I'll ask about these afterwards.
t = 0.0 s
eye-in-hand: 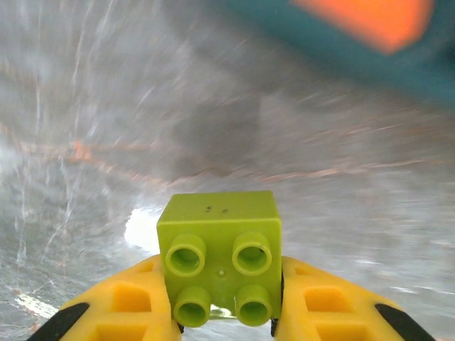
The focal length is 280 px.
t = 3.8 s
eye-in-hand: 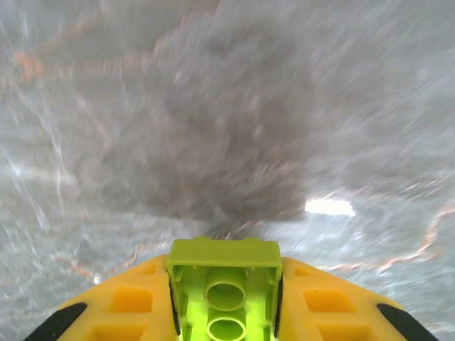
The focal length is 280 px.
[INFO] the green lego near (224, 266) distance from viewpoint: 3.2 inches.
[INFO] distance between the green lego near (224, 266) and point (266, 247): 0.5 inches.
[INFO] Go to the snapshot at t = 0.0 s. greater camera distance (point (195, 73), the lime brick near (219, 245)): Point (195, 73).
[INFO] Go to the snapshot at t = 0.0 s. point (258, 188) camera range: 5.2 inches.
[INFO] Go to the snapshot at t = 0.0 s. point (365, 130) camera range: 5.0 inches.
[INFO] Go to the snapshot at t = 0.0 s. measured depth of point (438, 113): 5.0 inches.
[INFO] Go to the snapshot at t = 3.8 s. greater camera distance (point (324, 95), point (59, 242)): Point (59, 242).
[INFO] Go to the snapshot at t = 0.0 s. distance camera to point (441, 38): 4.7 inches.
